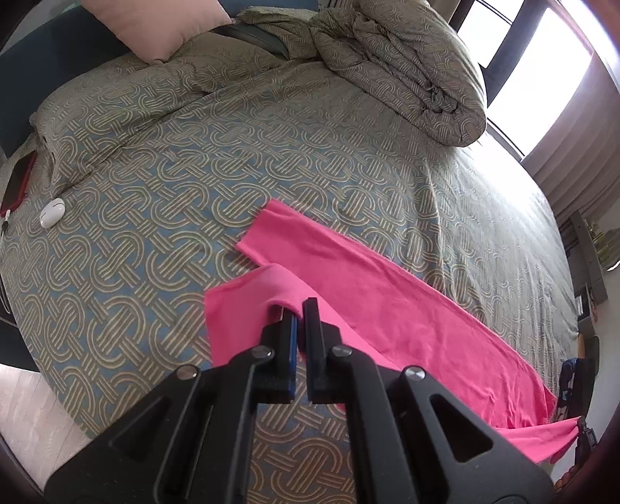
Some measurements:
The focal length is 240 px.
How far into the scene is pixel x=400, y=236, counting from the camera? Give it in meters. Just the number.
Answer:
0.363
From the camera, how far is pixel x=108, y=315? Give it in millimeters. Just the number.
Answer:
196
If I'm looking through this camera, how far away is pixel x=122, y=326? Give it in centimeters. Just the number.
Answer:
19.7
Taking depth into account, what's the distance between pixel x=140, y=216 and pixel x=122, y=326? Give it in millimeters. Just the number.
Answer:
150
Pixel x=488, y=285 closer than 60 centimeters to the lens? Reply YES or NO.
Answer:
YES
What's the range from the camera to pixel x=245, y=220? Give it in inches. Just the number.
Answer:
12.2
